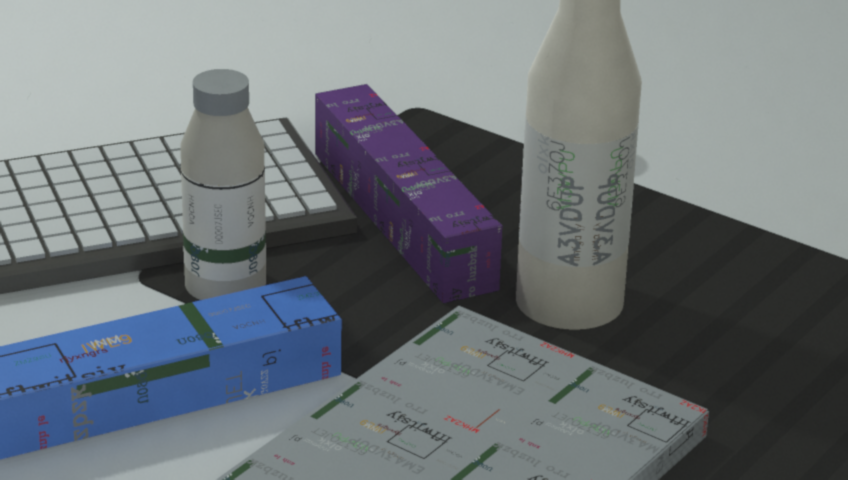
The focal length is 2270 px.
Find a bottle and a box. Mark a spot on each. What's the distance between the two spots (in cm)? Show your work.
Bottle: pixel (223, 189), depth ≈ 121.3 cm
Box: pixel (408, 193), depth ≈ 127.4 cm
Difference across the image ≈ 9.9 cm
Depth difference = 127.4 - 121.3 = 6.1 cm
Total distance = √(difference across the image² + depth difference²) = √(9.9² + 6.1²) = 11.6 cm
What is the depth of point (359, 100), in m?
1.370
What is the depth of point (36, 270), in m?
1.252
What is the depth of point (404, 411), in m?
1.138
